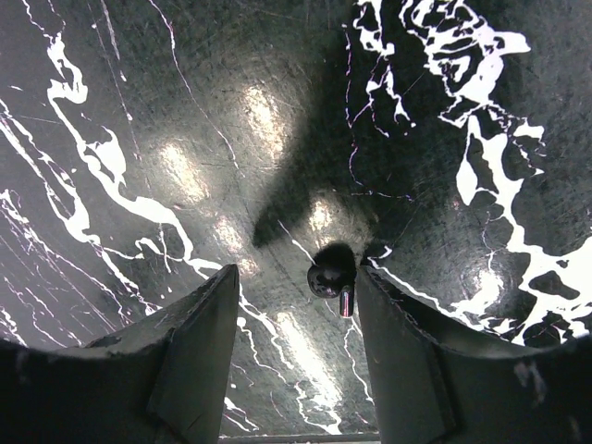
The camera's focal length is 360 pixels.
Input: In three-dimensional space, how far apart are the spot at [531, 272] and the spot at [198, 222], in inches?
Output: 5
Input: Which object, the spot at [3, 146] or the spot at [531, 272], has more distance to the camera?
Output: spot at [3, 146]
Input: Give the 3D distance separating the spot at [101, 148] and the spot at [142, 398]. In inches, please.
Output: 5
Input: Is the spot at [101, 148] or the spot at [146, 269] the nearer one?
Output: spot at [101, 148]
